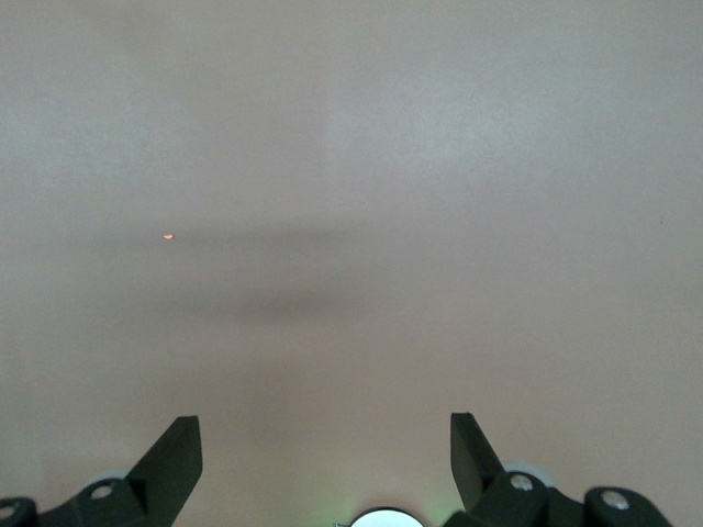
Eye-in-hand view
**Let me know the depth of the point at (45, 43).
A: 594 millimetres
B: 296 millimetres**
A

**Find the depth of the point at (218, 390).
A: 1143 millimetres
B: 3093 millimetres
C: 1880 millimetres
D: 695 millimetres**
D

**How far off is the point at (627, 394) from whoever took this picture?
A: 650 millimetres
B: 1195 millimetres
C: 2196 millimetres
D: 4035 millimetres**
A

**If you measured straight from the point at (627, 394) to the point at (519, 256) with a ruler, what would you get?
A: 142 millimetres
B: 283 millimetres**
B

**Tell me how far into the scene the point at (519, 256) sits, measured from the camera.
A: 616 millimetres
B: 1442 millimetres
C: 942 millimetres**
A

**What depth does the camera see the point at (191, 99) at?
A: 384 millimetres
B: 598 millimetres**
B

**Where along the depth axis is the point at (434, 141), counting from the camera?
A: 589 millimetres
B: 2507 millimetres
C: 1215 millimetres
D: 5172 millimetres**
A

